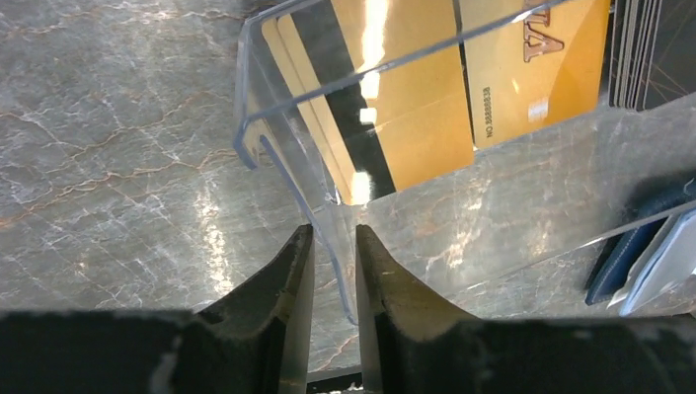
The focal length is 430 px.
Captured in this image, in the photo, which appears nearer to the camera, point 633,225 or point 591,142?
point 591,142

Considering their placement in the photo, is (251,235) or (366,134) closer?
(366,134)

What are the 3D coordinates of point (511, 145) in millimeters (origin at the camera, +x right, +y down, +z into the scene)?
(74, -23, 194)

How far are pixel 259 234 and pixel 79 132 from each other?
8.5 cm

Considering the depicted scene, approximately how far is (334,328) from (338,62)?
180mm

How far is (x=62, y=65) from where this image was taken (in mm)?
133

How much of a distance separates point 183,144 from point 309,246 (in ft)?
0.241

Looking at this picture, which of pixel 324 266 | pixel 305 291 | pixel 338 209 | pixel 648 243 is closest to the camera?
pixel 305 291

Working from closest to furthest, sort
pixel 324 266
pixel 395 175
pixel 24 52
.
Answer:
pixel 24 52 < pixel 395 175 < pixel 324 266

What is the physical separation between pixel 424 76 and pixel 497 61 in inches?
1.11

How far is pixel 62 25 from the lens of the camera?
0.411 feet

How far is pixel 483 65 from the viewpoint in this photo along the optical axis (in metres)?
0.155

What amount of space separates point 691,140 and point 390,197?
0.157 metres

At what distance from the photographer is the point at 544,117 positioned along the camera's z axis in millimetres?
178

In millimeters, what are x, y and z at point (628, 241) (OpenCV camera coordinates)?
(161, 25, 247)

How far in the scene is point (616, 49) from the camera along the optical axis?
0.535ft

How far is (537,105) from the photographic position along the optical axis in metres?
0.174

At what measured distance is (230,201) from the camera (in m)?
0.185

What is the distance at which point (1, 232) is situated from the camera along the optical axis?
17.2 centimetres

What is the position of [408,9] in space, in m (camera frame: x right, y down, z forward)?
(0.020, -0.061, 0.137)

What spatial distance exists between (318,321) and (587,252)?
0.171 meters

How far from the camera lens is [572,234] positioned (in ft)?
0.822

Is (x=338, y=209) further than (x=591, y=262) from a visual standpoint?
No
